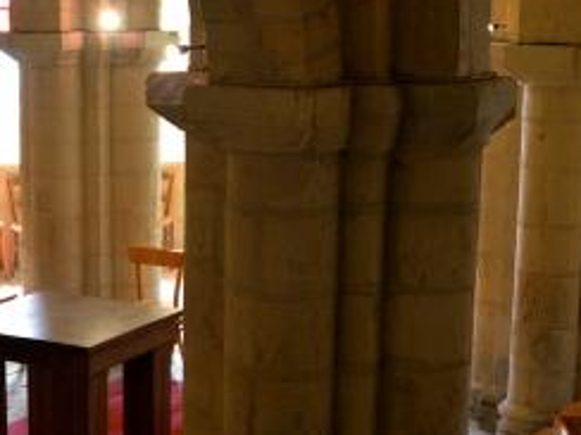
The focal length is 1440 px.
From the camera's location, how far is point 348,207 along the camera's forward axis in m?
4.97

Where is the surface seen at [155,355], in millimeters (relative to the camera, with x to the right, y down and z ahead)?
(-718, 739, 7662)

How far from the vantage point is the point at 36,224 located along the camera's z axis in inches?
422

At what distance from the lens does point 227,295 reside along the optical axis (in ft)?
16.4

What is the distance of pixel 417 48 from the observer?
16.2 ft

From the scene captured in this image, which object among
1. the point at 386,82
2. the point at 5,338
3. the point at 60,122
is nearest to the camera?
the point at 386,82

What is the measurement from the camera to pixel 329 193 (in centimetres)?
488

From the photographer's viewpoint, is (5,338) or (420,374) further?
(5,338)

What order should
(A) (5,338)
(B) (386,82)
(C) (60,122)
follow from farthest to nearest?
(C) (60,122)
(A) (5,338)
(B) (386,82)

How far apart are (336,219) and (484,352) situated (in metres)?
4.56

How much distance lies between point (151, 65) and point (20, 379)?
8.32 feet

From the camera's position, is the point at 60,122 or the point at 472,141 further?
the point at 60,122

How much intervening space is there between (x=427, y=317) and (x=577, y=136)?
3759 millimetres

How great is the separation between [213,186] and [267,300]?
62 cm

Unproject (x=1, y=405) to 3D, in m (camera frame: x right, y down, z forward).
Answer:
(-1.53, 1.00, 7.50)

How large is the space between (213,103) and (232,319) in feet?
2.46

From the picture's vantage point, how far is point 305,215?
15.9ft

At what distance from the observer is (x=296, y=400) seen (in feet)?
16.2

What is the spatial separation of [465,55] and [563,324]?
399 centimetres

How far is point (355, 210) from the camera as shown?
497 cm

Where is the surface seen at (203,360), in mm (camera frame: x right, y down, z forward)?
(-327, 538, 5412)

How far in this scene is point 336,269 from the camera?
4.97 meters

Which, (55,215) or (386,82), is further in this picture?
(55,215)
